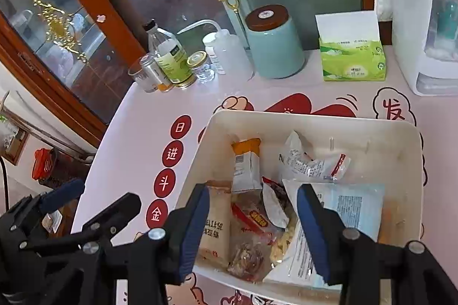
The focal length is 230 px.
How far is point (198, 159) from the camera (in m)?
0.335
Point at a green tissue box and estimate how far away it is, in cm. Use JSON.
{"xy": [351, 59], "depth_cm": 38.5}
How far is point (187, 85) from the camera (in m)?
0.568
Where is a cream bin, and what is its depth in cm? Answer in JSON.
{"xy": [312, 122], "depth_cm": 31.9}
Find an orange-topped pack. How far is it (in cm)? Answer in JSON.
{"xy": [246, 159], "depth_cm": 35.8}
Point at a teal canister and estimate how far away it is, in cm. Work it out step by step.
Location: (276, 45)
Endpoints: (250, 49), (298, 34)
Size in pixels = sqrt((298 - 250)**2 + (49 - 34)**2) = 50 px
True size ~ 9.9 cm
Distance = focal length * true size / size in pixels = 230 * 9.9 / 50 = 45.5 cm
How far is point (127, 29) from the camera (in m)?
0.520
